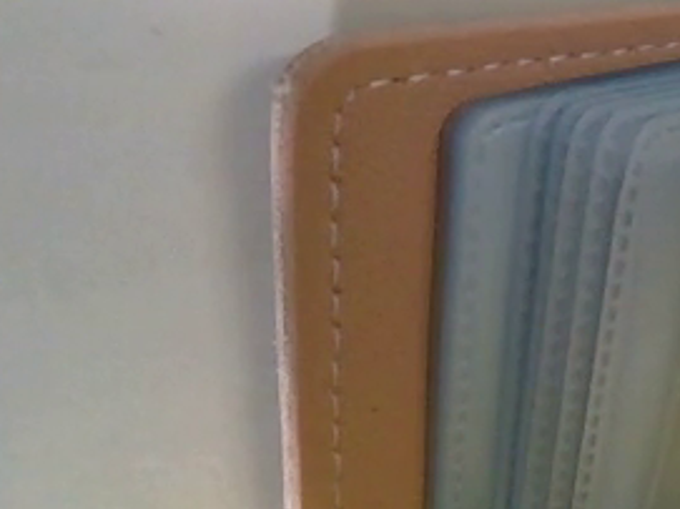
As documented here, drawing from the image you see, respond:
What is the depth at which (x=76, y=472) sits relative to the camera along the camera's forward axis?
78 mm

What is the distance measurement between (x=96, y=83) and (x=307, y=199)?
1.6 cm

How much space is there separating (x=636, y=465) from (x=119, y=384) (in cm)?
4.8

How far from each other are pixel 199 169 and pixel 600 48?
33mm

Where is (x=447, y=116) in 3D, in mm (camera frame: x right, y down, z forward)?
(8, -10, 74)

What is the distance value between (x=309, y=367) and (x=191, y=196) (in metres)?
0.02

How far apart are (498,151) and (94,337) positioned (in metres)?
0.03

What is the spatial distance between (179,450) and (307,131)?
1.10 inches

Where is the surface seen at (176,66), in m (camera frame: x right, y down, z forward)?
(-0.010, -0.012, 0.067)

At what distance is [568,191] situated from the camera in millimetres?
74

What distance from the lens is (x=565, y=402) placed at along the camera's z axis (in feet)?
0.27

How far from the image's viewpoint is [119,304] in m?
0.07

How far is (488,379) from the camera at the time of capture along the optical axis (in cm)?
8.3

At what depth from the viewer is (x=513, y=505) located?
8.9cm

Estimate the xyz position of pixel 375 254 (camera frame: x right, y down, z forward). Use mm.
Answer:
(3, 0, 76)

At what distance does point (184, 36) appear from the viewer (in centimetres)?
6.6

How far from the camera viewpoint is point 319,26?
0.07 meters

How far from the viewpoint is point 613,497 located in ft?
0.30
